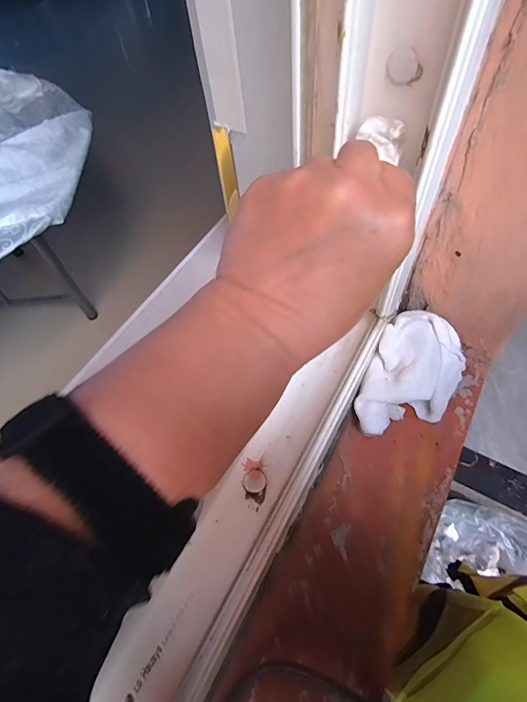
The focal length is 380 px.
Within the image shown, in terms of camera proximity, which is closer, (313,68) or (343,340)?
(313,68)

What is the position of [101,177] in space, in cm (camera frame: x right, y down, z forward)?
(-104.0, -111.3, 242.2)

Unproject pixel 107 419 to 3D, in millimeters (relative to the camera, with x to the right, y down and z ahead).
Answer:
(-50, 22, 120)

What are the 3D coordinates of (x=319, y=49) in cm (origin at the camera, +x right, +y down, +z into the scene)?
(3.1, -16.6, 20.8)

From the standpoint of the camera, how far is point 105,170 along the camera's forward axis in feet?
8.021

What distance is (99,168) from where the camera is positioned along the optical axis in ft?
7.885

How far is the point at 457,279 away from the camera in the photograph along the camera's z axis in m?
0.316

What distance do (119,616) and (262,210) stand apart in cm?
15.9

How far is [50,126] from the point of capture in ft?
4.354

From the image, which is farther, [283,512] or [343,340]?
[343,340]

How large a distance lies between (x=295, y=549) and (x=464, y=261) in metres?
0.257

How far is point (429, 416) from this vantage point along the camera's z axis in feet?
1.076

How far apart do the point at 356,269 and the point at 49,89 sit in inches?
79.78

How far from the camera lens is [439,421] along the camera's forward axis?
0.327 metres

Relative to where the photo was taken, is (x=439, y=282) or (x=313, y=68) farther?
(x=439, y=282)

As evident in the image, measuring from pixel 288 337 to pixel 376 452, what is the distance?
203mm

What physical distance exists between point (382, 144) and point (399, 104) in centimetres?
2.3

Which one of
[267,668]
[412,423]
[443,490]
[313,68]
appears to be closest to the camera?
[313,68]

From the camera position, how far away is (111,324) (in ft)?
7.295

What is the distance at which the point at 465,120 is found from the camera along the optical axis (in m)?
0.224

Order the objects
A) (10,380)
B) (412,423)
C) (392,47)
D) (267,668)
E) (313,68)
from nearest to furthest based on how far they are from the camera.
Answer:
(392,47), (313,68), (267,668), (412,423), (10,380)

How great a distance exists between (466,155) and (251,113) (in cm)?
15.3

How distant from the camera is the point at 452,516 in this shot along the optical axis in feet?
4.105
